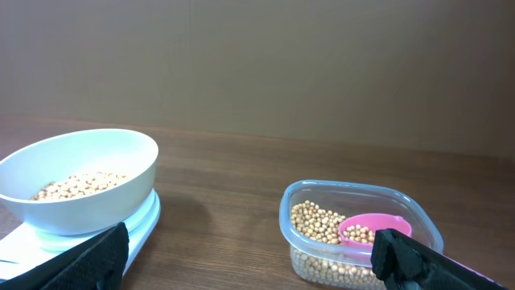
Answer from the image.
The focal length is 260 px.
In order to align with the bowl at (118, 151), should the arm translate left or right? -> left
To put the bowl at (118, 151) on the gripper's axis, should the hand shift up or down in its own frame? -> down
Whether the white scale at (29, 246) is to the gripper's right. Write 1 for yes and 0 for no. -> 0
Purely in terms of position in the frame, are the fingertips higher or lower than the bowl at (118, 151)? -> lower
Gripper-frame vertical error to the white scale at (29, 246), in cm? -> down by 14.9
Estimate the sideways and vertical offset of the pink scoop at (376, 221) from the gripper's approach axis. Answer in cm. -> right by 14.4; down by 14.1
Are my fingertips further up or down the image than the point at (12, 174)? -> down
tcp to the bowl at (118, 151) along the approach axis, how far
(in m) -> 0.266
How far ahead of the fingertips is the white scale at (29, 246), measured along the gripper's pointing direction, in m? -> 0.139
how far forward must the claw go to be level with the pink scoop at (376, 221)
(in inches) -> 6.9
